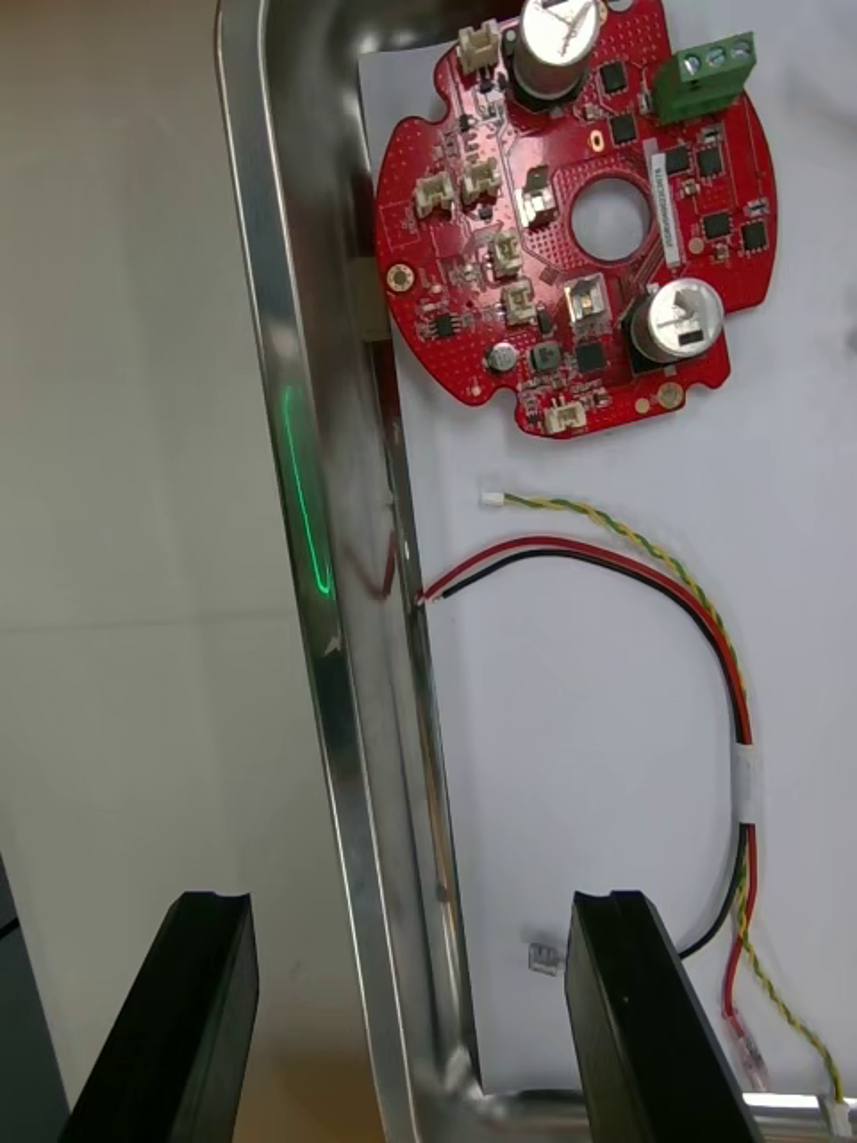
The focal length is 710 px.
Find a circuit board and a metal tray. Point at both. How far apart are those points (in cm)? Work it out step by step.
Circuit board: pixel (566, 350), depth ≈ 16.3 cm
Metal tray: pixel (302, 175), depth ≈ 15.3 cm
Offset across the image ≈ 6.9 cm
Depth offset = 16.3 − 15.3 = 1.0 cm
Total distance = √(offset across the image² + depth offset²) = √(6.9² + 1.0²) = 7.0 cm
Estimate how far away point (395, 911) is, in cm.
18.9
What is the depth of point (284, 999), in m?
0.237
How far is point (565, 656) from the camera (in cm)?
19.1
